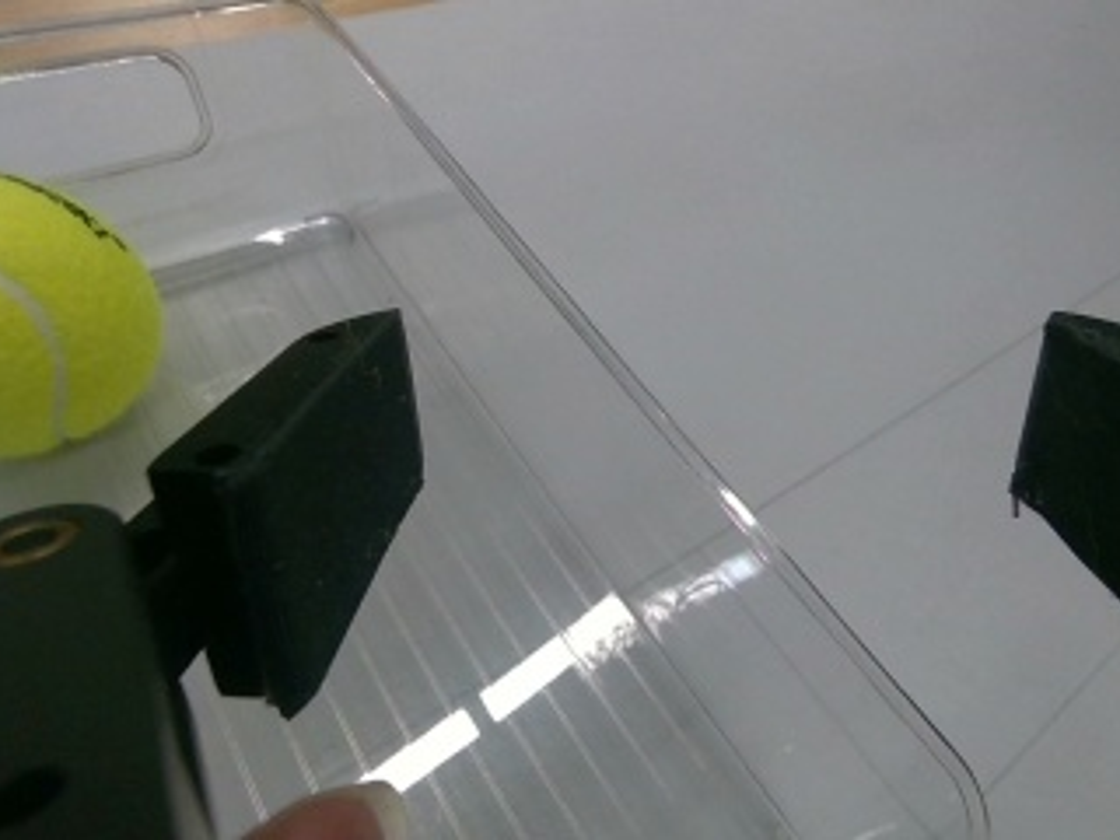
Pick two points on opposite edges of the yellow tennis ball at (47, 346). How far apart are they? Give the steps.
Real size ≈ 6.0 cm
Opposite edges: (47, 190), (47, 449)
Size in pixels = 449 − 190 = 259 px
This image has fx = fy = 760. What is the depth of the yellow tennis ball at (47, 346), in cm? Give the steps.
Distance from the camera = focal length × real size / size in pixels = 760 × 6.0 / 259 = 17.6 cm
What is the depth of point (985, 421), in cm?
25.9
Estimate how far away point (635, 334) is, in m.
0.26
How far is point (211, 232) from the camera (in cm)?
25.1
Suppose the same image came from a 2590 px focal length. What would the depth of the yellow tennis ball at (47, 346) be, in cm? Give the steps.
Distance from the camera = focal length × real size / size in pixels = 2590 × 6.0 / 259 = 60.0 cm
